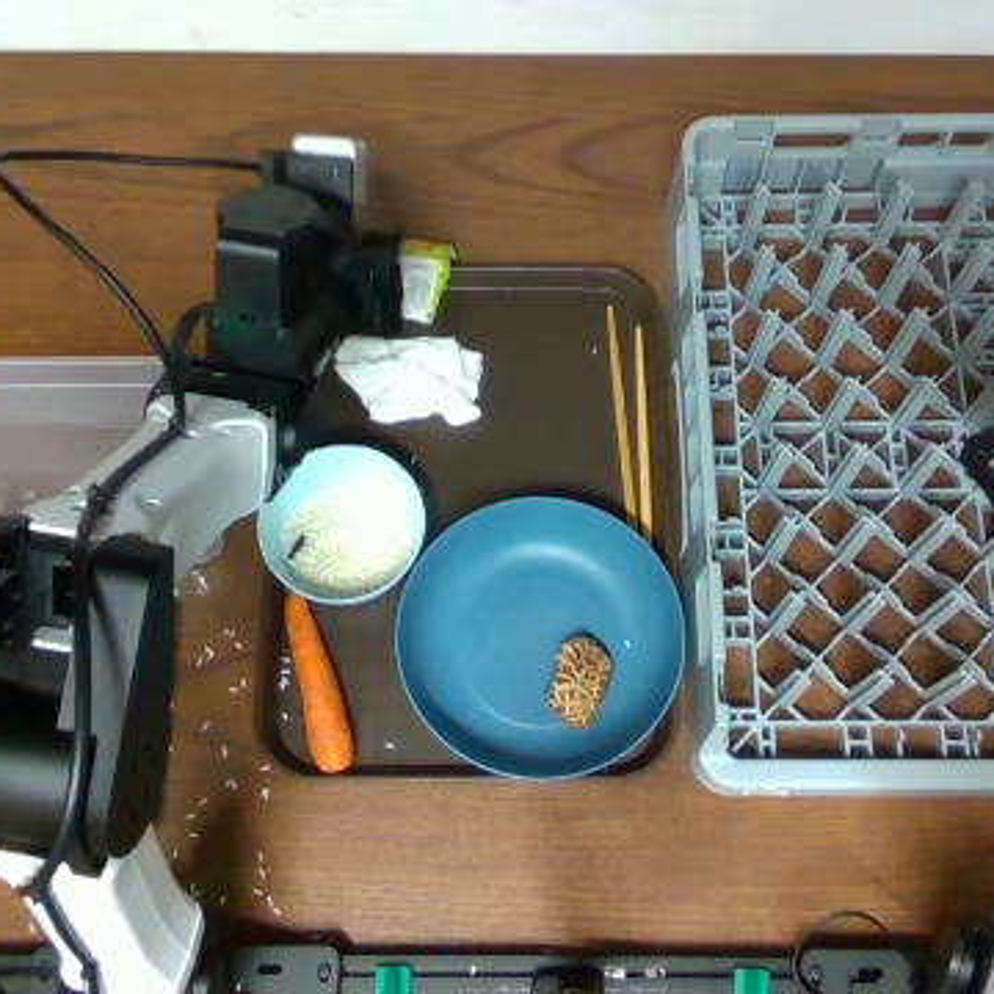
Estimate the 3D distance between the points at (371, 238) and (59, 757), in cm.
43.8
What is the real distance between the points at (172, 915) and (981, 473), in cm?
47.8
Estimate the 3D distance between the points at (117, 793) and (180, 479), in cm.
15.3
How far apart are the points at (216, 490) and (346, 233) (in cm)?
26.0
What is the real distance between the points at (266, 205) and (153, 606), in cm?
29.7
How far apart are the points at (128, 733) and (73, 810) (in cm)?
3.5
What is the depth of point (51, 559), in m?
0.505
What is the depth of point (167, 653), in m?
0.513
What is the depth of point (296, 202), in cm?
70.7
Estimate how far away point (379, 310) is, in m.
0.822
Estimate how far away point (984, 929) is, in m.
0.708
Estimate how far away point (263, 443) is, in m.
0.656
